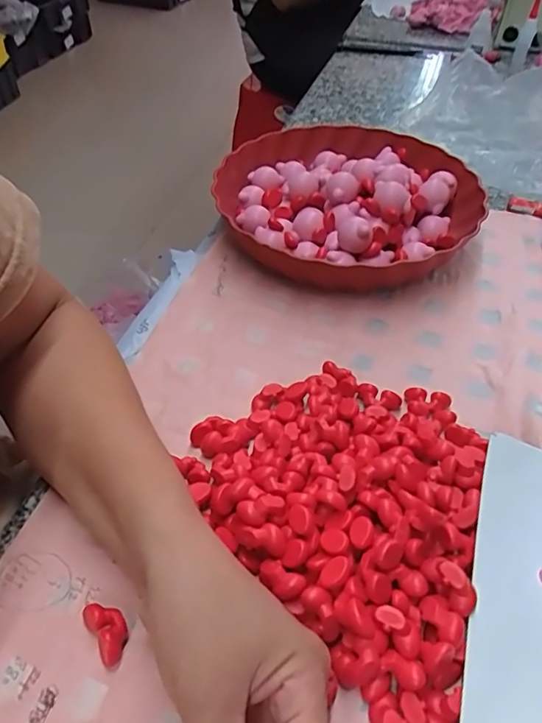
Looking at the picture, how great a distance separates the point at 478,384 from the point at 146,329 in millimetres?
258

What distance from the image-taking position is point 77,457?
289 millimetres

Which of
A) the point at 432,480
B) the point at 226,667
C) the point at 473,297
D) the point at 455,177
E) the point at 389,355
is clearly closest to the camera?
the point at 226,667

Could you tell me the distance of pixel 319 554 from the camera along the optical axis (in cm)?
28.7

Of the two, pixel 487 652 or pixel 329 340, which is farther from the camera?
pixel 329 340

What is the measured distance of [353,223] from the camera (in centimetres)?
44.3

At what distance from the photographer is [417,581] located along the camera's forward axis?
0.902 ft

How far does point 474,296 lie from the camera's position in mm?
463

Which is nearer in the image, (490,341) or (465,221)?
(490,341)

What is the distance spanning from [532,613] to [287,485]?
5.52 inches

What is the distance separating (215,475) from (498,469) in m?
0.17

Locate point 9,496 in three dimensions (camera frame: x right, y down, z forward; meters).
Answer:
(-0.172, 0.089, 0.353)

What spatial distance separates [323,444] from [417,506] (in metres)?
0.07

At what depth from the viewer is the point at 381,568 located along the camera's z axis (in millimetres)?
267

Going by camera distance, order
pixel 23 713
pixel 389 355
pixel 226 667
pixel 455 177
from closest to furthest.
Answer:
pixel 226 667
pixel 23 713
pixel 389 355
pixel 455 177

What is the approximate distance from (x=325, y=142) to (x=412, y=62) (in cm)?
46.9

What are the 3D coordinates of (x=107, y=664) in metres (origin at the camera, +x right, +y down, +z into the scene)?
(-0.081, 0.150, 0.266)

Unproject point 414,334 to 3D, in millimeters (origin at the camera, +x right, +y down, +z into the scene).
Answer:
(115, -22, 429)

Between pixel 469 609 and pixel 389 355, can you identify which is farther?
pixel 389 355

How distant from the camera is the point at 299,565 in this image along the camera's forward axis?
0.28 meters

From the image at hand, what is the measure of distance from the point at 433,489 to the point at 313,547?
0.08 metres

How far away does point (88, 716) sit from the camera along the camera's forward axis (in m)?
0.25

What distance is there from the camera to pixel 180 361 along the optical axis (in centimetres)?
40.5
